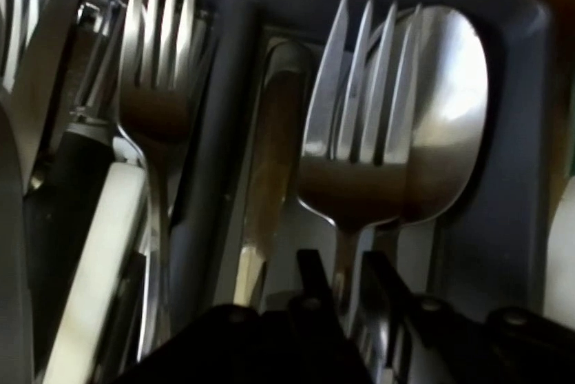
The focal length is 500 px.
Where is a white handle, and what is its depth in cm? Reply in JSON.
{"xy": [93, 291], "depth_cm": 18.2}
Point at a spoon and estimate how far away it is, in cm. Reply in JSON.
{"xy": [452, 118], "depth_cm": 18.6}
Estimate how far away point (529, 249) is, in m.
0.165
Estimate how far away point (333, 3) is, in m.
0.194
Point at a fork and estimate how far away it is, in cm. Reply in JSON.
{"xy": [355, 187], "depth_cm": 18.3}
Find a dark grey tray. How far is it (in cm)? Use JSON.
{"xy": [500, 207], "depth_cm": 17.9}
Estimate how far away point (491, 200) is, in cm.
18.4
